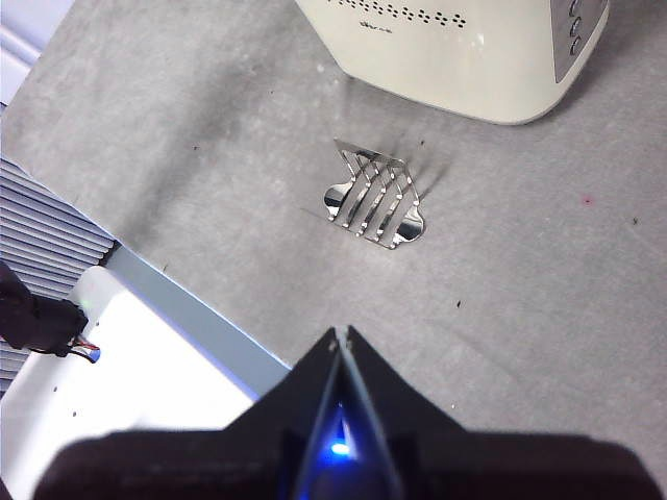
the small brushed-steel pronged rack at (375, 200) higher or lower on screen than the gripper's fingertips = higher
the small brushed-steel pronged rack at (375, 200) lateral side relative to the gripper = right
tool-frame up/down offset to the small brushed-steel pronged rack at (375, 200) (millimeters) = 53 down
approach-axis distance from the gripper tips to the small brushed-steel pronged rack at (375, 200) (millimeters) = 350
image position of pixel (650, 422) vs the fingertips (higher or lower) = lower
